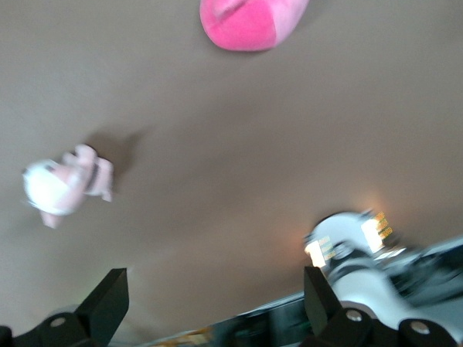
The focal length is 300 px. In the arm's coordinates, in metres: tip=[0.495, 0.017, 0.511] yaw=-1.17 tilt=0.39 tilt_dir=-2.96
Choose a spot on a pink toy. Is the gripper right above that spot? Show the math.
Pink toy: pixel (248, 12)
Spot straight below the gripper: (249, 72)
Error right in the image: about 0.002 m
Error up in the image: about 0.115 m
Image right, in the arm's axes = (cos(yaw), sin(yaw)) = (cos(-1.17), sin(-1.17)) = (0.390, -0.921)
Image up, in the arm's axes = (-sin(yaw), cos(yaw)) = (0.921, 0.390)
Move = error right * image right + error up * image up = 0.002 * (0.390, -0.921) + 0.115 * (0.921, 0.390) = (0.107, 0.043) m
New position = tip + move = (0.495, 0.017) + (0.107, 0.043) = (0.602, 0.060) m
Distance to move = sqrt(0.107^2 + 0.043^2) = 0.115 m
Lined up (within 0.02 m)? 0.115 >= 0.02, so no
